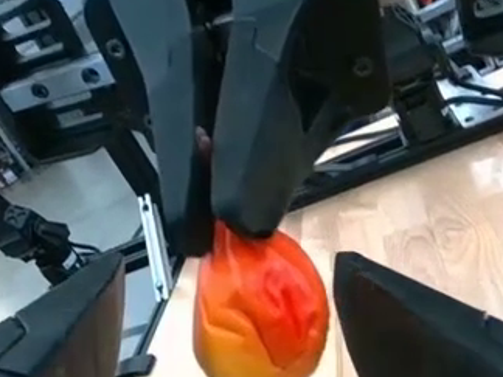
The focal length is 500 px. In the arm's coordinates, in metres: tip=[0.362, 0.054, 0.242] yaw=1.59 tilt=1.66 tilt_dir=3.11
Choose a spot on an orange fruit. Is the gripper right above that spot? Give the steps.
Orange fruit: at (260, 304)
Going straight down, the gripper lands at: (226, 271)
Offset right in the picture ≈ 0.006 m
Offset up in the picture ≈ -0.024 m
Picture right, in the arm's axes = (cos(yaw), sin(yaw)) = (cos(1.59), sin(1.59)) = (-0.019, 1.000)
Picture up, in the arm's axes = (-sin(yaw), cos(yaw)) = (-1.000, -0.019)
Move = offset right × picture right + offset up × picture up = 0.006 × (-0.019, 1.000) + (-0.024) × (-1.000, -0.019) = (0.024, 0.006) m
New position = tip + move = (0.362, 0.054) + (0.024, 0.006) = (0.386, 0.060) m
Distance to move = √(0.024² + 0.006²) = 0.025 m
Lined up (within 0.02 m)? 0.025 ≥ 0.02, so no
